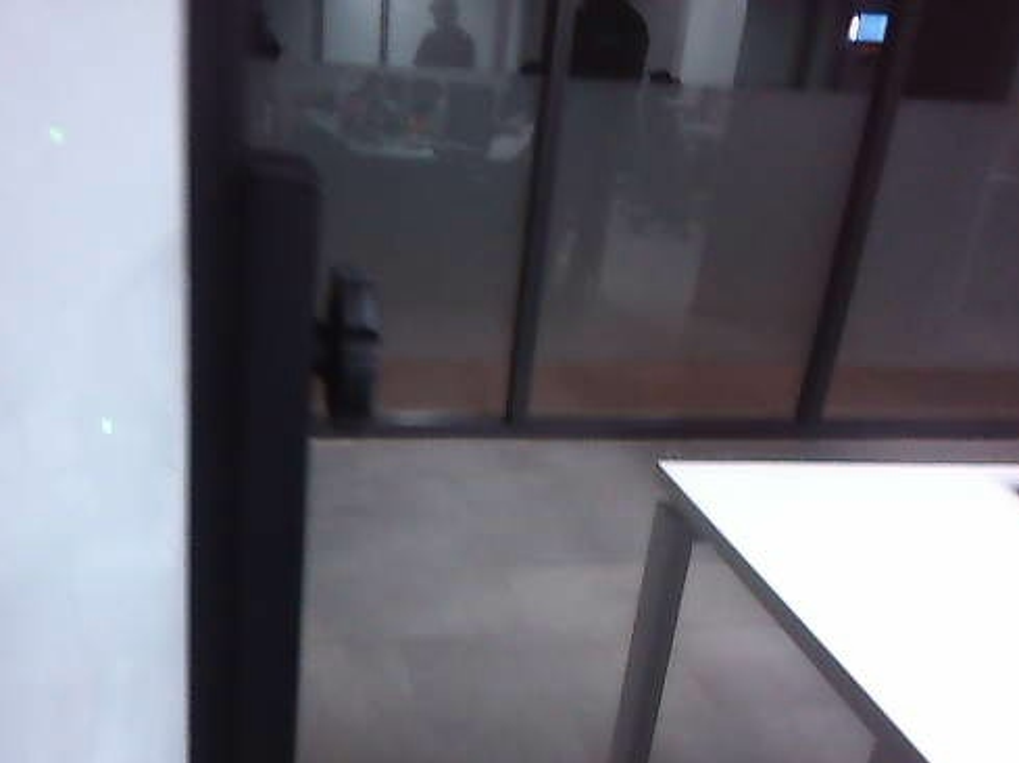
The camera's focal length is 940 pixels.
the dark knob at 346,336 width estimate (cm) = 1.7
the white table at 884,586 distance from the dark knob at 346,336 (cm) = 82.9
the dark knob at 346,336 longest dimension (cm) = 4.4
